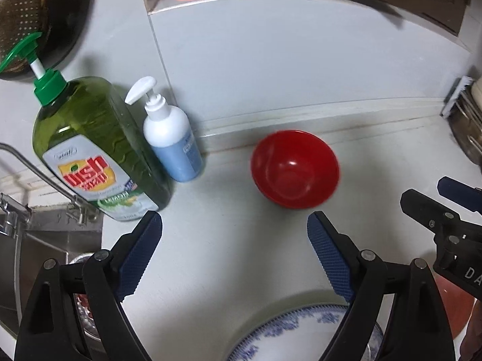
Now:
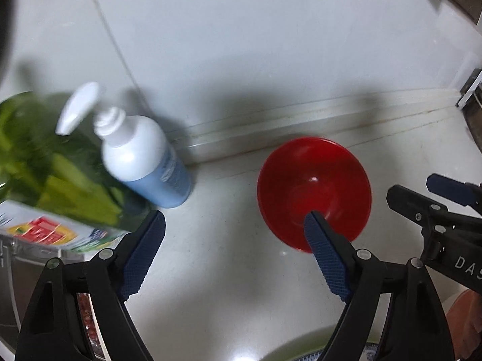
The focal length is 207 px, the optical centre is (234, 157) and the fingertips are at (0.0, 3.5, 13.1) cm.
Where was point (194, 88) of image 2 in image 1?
[211, 92]
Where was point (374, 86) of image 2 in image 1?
[360, 94]
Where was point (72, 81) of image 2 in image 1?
[125, 76]
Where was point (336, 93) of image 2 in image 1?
[326, 99]
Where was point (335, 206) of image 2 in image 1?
[311, 184]
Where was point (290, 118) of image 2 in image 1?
[285, 118]
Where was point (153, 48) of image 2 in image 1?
[186, 61]
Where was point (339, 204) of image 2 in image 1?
[314, 183]
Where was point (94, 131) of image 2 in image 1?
[144, 107]
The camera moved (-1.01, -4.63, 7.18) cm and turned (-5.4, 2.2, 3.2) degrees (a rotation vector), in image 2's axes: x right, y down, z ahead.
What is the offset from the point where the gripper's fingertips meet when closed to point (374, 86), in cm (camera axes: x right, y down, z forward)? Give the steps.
Same point in image 1: (360, 94)
Lens distortion: too large to triangulate
Depth by eye ~ 22.4 cm
Right of the camera ~ 19.2 cm
Down from the camera ~ -9.8 cm
From the fingertips = (right, down, depth) - fingertips = (19.2, -9.8, 22.4) - (0.0, 3.5, 13.1) = (19.2, -13.3, 9.3) cm
If I closed now, would that point be between the fingertips? no
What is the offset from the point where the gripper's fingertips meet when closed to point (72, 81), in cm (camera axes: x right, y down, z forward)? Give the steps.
Same point in image 1: (125, 76)
Lens distortion: too large to triangulate
Depth by eye ~ 12.8 cm
Right of the camera ~ -14.0 cm
Down from the camera ~ -6.6 cm
From the fingertips = (right, down, depth) - fingertips = (-14.0, -6.6, 12.8) - (0.0, 3.5, 13.1) = (-14.0, -10.1, -0.3) cm
If I closed now, would that point be between the fingertips? no
